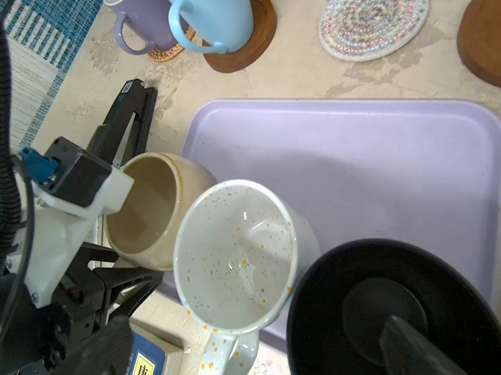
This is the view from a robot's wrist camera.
How deep is the speckled white cup seen at (235,251) relative to the fingertips, in the gripper's pointing direction?
0.135 m.

The speckled white cup seen at (235,251), left or right of the fingertips, and how much?
Left: 0.018 m.

